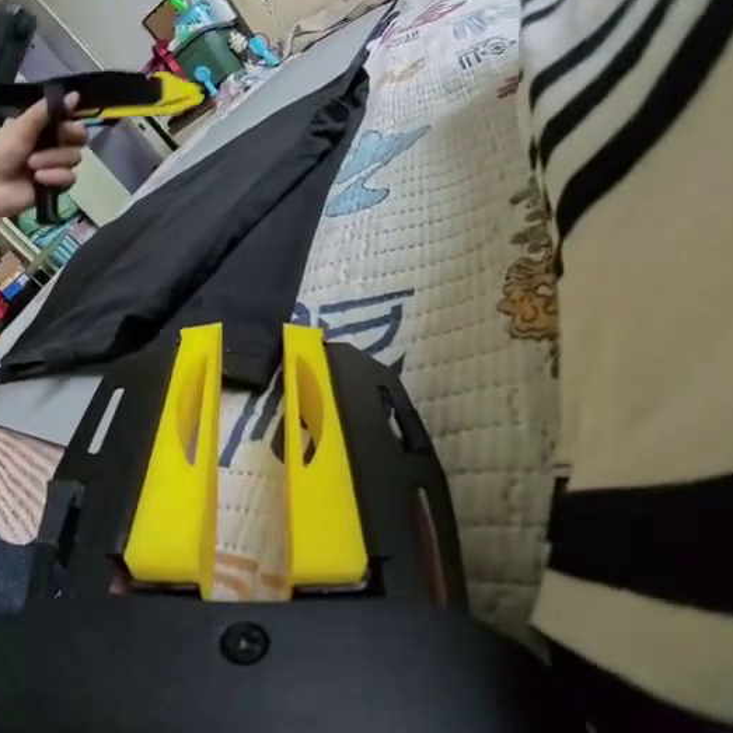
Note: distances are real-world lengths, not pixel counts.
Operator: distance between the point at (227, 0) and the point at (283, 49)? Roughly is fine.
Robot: 45 inches
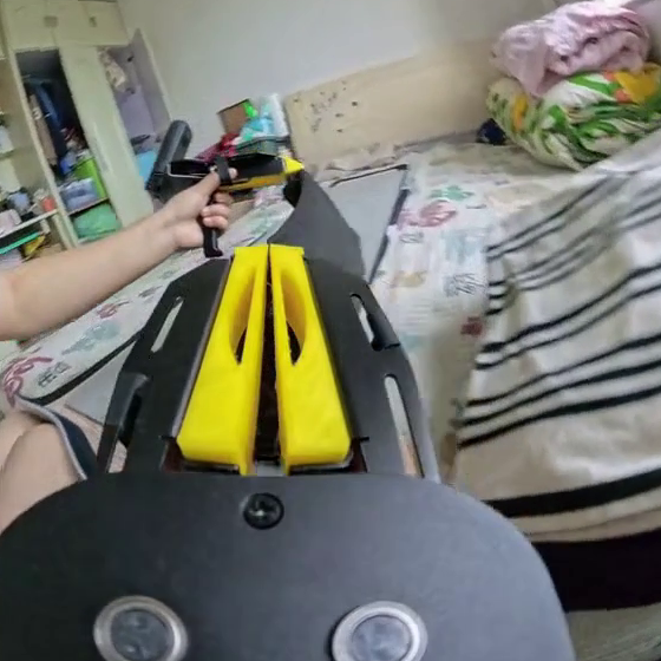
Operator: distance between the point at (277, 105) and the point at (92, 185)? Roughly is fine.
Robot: 101 inches
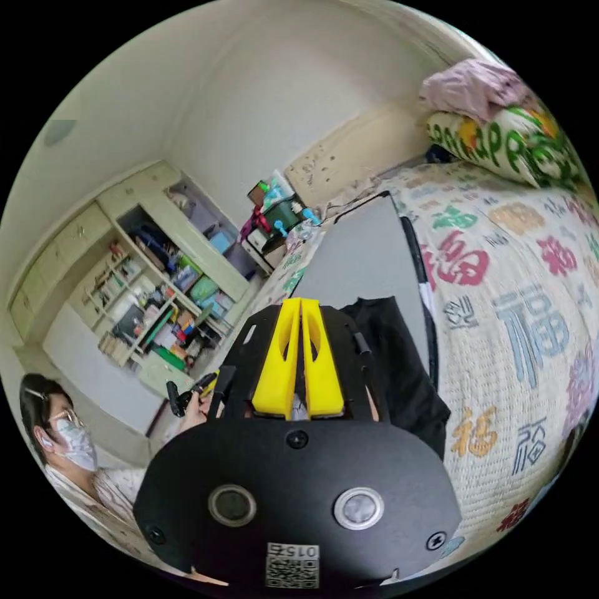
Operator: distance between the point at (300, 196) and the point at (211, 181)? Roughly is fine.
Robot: 85 inches
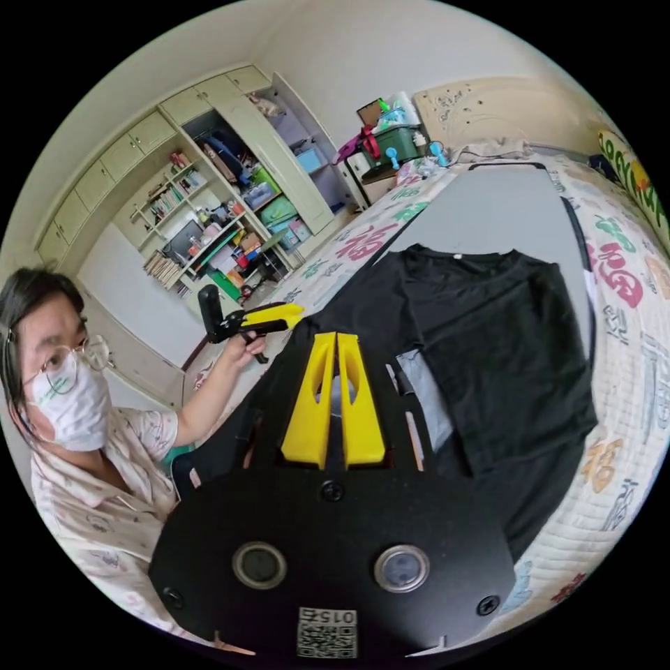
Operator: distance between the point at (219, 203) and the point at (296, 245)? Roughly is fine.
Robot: 70 inches
